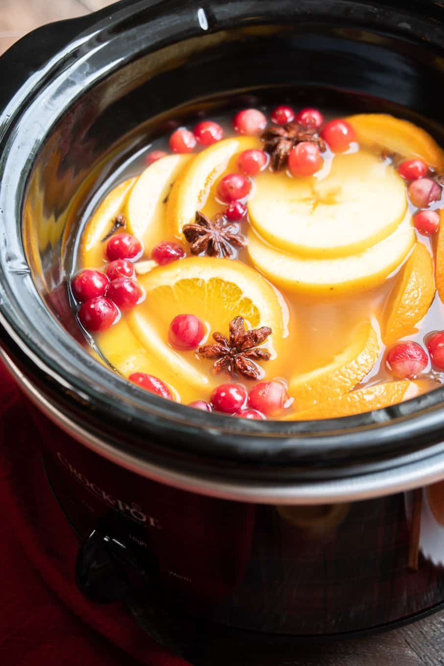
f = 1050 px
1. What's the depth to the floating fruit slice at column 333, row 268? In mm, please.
450 mm from the camera.
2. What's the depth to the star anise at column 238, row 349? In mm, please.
421 mm from the camera.
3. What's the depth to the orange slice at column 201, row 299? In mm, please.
440 mm from the camera.
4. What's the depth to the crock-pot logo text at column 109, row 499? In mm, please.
361 mm from the camera.
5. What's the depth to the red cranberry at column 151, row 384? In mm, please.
407 mm from the camera.
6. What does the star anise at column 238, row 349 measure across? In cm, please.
It measures about 3 cm.
